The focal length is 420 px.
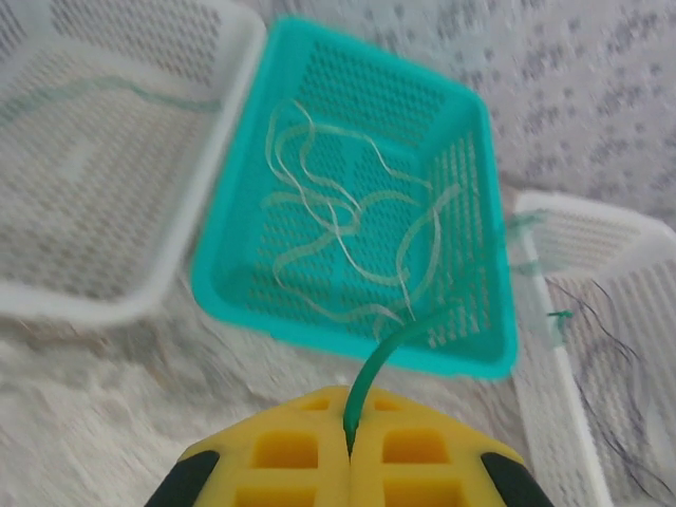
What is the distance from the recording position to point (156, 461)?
304mm

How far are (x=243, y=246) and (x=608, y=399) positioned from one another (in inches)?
17.76

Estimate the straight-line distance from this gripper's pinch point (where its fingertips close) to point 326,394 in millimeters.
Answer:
11

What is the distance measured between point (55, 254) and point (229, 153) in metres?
0.171

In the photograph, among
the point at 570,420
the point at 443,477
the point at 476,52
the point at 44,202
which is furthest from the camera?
the point at 476,52

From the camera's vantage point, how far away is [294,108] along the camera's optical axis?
1.659 feet

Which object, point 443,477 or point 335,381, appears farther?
point 335,381

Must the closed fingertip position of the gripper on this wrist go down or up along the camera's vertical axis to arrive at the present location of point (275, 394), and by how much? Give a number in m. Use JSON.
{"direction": "down", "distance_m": 0.086}

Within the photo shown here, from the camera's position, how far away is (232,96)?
0.353 meters

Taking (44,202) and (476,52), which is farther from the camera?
(476,52)

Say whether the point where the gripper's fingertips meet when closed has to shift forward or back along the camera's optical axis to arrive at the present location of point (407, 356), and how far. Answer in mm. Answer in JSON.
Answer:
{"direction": "forward", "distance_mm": 205}

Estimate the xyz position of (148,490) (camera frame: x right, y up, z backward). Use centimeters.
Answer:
(-14.0, -16.9, -29.4)

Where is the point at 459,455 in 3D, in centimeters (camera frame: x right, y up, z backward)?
(1.8, -3.1, -6.3)

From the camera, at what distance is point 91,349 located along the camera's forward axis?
322 mm

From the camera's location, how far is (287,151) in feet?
1.579

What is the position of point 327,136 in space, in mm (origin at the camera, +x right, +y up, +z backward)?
(-19, 146, -516)

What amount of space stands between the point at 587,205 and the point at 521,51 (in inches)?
7.55

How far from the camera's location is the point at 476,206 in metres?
0.428

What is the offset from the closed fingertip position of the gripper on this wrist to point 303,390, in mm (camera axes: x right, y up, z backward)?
(-36, -85, -274)

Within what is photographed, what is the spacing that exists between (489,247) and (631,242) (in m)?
0.265

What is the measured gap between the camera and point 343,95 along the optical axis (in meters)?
0.498

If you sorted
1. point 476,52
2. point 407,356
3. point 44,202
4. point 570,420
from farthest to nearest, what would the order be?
point 476,52 → point 44,202 → point 570,420 → point 407,356

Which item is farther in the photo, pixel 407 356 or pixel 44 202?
pixel 44 202

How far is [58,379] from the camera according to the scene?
30.5cm

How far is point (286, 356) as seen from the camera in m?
0.375

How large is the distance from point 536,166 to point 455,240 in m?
0.261

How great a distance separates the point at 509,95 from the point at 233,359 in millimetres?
449
